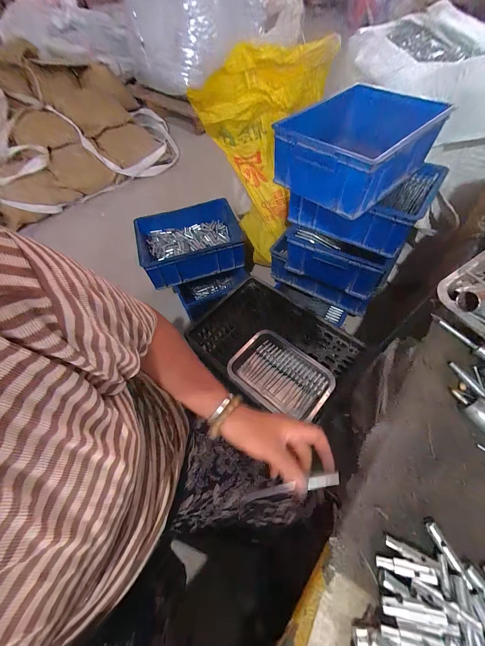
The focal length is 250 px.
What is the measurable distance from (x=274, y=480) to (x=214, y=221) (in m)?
1.063

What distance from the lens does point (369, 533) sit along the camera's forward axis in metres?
0.264

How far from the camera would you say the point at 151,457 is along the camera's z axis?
0.368 m

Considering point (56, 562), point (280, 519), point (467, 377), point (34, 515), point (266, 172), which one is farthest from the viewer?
point (266, 172)

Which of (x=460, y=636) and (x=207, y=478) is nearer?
(x=460, y=636)

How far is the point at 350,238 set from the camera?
0.697 meters

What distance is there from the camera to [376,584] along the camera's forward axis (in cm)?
24.4

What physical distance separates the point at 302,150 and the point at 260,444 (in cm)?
56.6

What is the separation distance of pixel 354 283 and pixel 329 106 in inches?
17.68

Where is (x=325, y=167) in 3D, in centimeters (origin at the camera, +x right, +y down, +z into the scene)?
(17.4, -32.6, 52.3)

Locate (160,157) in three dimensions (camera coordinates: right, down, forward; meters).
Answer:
(-0.590, -1.194, 1.810)

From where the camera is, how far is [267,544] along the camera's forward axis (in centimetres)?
71.8

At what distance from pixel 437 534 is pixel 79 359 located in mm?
392

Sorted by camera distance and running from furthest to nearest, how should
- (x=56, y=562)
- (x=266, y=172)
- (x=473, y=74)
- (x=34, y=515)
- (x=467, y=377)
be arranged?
(x=266, y=172) → (x=473, y=74) → (x=467, y=377) → (x=56, y=562) → (x=34, y=515)

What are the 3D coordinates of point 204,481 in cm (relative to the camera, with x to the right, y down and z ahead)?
(-6.4, 26.7, 42.0)

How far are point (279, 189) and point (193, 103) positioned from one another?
39.0cm

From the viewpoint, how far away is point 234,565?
69.9cm

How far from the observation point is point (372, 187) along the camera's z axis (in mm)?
520

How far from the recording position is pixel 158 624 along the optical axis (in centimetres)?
36.3

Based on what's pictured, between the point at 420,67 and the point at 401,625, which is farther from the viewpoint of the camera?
the point at 420,67

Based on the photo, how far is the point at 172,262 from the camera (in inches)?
37.71

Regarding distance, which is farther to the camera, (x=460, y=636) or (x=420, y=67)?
(x=420, y=67)

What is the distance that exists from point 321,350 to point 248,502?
482mm
